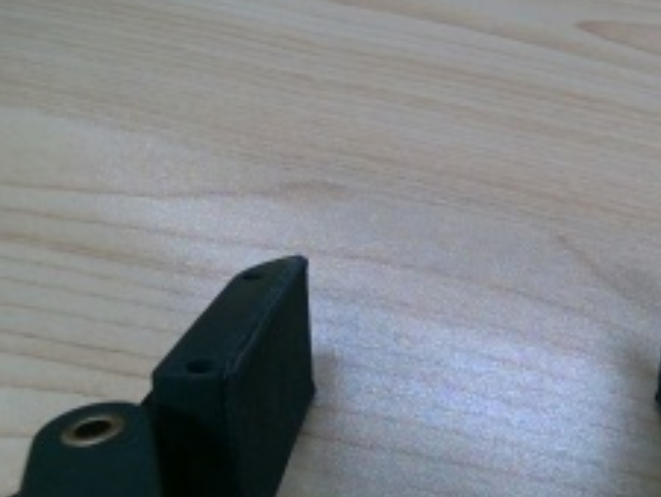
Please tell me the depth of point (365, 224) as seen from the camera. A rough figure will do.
About 12 centimeters

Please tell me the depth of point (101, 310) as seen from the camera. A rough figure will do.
About 12 centimeters

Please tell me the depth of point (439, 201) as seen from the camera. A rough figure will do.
About 12 centimeters

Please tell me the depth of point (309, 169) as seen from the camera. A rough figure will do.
About 13 centimeters

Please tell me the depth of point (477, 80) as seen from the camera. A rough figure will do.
About 14 centimeters

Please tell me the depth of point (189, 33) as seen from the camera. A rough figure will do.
About 16 centimeters

